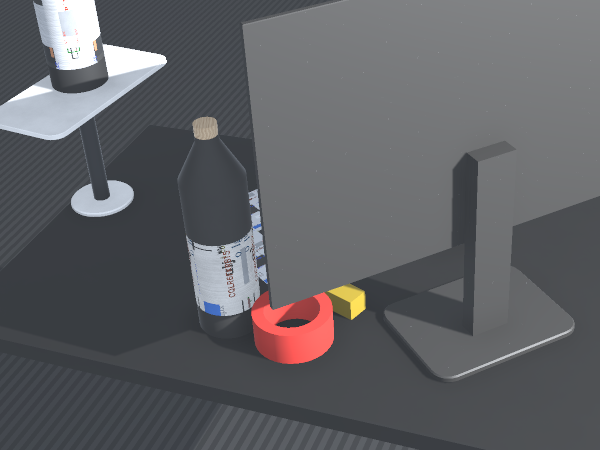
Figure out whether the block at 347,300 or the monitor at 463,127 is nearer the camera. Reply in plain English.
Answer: The monitor, it seems.
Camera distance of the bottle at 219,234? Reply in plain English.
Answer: Approximately 1.31 meters.
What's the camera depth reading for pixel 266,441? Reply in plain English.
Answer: I'd estimate 2.42 meters.
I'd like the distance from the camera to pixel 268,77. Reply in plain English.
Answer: About 1.06 meters.
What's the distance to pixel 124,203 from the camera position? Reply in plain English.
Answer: The depth is 1.69 meters.
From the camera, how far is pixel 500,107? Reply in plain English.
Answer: Estimated at 1.22 meters.
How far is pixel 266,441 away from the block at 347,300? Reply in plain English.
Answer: roughly 1.10 meters
